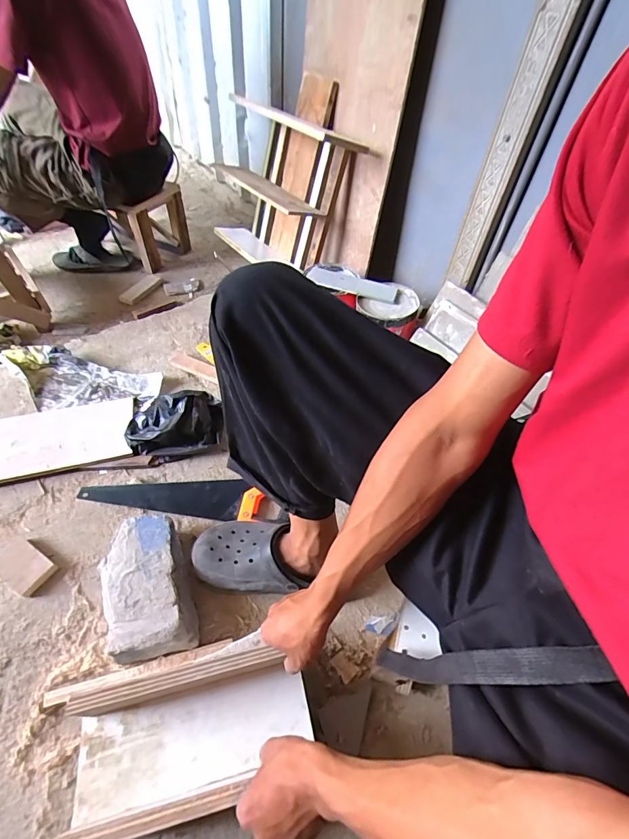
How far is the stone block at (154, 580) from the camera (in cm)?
63.6
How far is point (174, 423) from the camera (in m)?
0.787
